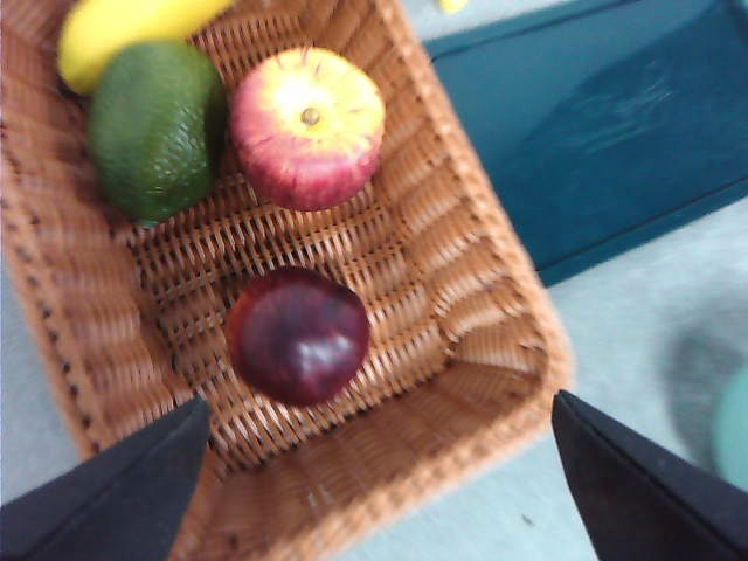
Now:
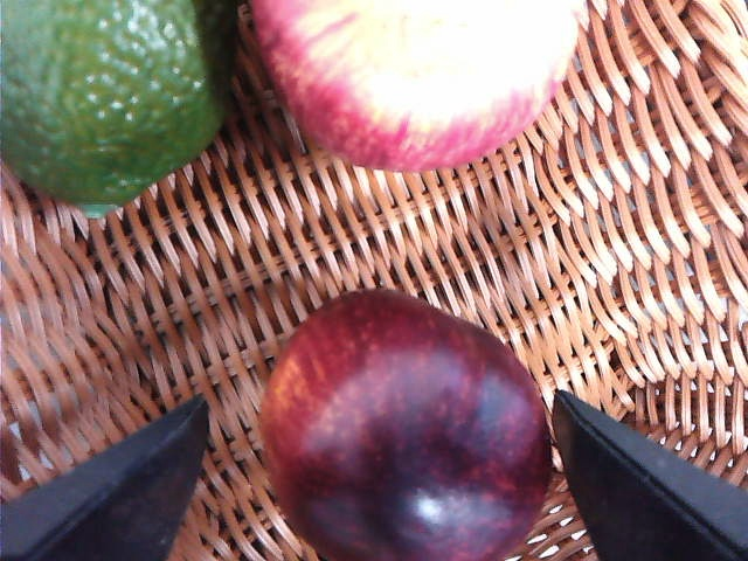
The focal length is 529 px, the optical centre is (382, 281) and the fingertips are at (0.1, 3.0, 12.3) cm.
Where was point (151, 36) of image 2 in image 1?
[185, 143]
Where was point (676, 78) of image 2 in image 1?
[438, 168]
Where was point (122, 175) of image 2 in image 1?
[164, 206]
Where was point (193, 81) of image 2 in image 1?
[202, 163]
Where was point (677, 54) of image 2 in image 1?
[437, 157]
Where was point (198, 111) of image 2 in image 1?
[202, 177]
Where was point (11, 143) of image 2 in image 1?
[114, 188]
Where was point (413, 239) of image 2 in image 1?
[318, 253]
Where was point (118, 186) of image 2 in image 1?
[162, 211]
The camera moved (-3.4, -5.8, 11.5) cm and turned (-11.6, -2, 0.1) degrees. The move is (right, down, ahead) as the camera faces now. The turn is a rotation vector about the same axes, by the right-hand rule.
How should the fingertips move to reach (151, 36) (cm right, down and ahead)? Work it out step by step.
In image 1: (185, 143)
Lens distortion: small
Without the rotation = (185, 143) rotated by (11.6, 2, -0.1) degrees = (191, 24)
Parallax in x = 191 - 151 = 40 px
Pixels from centre = 191 - 382 = -191 px
Depth = (focal length * move right - pixels from centre * move ahead) / parallax = (529 * (-3.4) - (-191) * 11.5) / 40 = (-1798.6 - (-2196.5)) / 40 = 397.9 / 40 = 9.9 cm
Right of the camera = (x - centre x) * depth / focal length = (151 - 382) * 9.9 / 529 = -4.3 cm
Down from the camera = (y - centre y) * depth / focal length = (36 - 281) * 9.9 / 529 = -4.6 cm
Offset = (right, down, depth) - fingertips = (-4.3, -4.6, 9.9) - (0.1, 3.0, 12.3) = (-4.4, -7.6, -2.4) cm
If I closed now, would that point be between the fingertips? no
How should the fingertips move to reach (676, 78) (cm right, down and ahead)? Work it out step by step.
In image 1: (438, 168)
Lens distortion: small
Without the rotation = (438, 168) rotated by (11.6, 2, -0.1) degrees = (461, 48)
Parallax in x = 461 - 676 = -215 px
Pixels from centre = 461 - 382 = 79 px
Depth = (focal length * move right - pixels from centre * move ahead) / parallax = (529 * (-3.4) - 79 * 11.5) / (-215) = (-1798.6 - 908.5) / (-215) = -2707.1 / (-215) = 12.6 cm
Right of the camera = (x - centre x) * depth / focal length = (676 - 382) * 12.6 / 529 = 7.0 cm
Down from the camera = (y - centre y) * depth / focal length = (78 - 281) * 12.6 / 529 = -4.8 cm
Offset = (right, down, depth) - fingertips = (7.0, -4.8, 12.6) - (0.1, 3.0, 12.3) = (6.9, -7.8, 0.3) cm
If I closed now, would that point be between the fingertips? no
